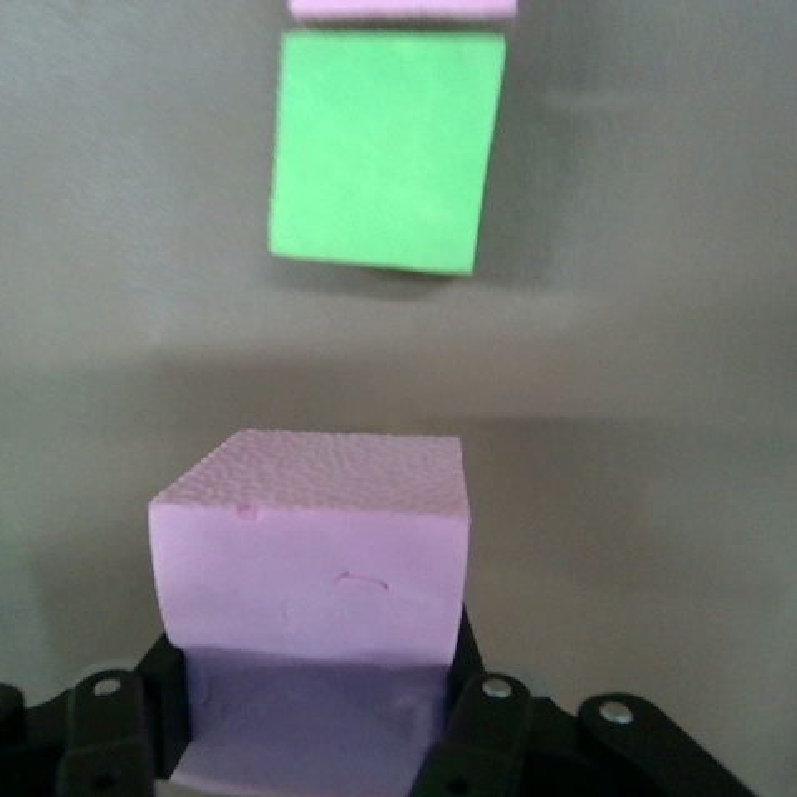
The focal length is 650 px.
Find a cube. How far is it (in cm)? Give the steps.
Location: (387, 112)
Endpoints: (377, 266), (394, 33)
Apparent size = √((394 - 377)² + (266 - 33)²) = 234 px
True size ≈ 6.0 cm
Distance from the camera = focal length × true size / apparent size = 650 × 6.0 / 234 = 16.7 cm
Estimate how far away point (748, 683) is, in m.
0.28
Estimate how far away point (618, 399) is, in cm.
24.7
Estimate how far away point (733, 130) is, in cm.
21.1
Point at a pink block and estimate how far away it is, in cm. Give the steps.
Location: (311, 552)
Endpoints: (163, 614), (459, 614)
Apparent size = 459 - 163 = 296 px
True size ≈ 5.3 cm
Distance from the camera = focal length × true size / apparent size = 650 × 5.3 / 296 = 11.6 cm
